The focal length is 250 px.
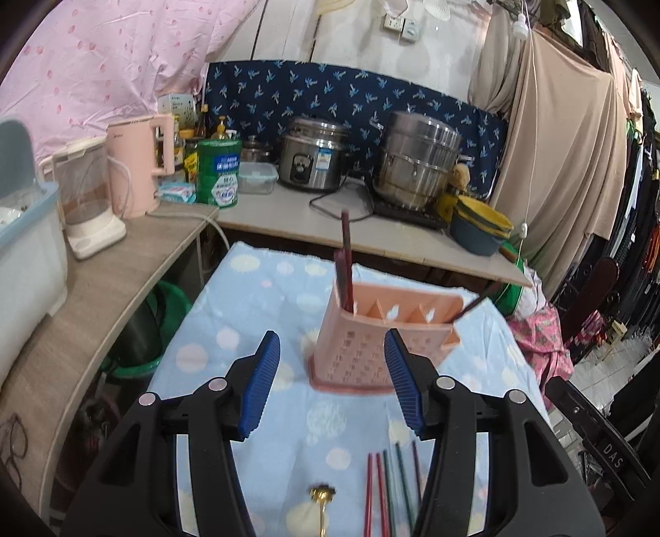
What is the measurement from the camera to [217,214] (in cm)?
59.6

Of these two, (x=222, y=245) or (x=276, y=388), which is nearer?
(x=276, y=388)

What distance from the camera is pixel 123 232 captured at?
1.289 ft

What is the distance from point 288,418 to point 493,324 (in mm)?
516

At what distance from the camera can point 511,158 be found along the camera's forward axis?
2.855 feet

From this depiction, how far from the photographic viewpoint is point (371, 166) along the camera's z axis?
111.0 centimetres

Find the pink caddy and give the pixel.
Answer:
[381,337]

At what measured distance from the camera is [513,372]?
392 millimetres

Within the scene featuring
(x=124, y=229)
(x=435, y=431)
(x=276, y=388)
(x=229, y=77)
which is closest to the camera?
(x=435, y=431)

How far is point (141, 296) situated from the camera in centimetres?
31.5

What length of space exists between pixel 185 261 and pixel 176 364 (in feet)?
1.418

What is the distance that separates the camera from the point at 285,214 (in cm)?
69.4

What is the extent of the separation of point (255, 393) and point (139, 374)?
0.553m

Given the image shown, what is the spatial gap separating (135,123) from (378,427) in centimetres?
72.4

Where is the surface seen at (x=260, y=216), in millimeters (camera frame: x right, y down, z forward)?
(-189, -139, 656)

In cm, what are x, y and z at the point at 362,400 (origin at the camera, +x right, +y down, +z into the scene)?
(4.3, 18.0, 31.1)

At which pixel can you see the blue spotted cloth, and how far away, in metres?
(247,298), 0.417 metres

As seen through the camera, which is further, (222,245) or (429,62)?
(429,62)

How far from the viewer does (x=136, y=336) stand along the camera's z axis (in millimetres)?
453
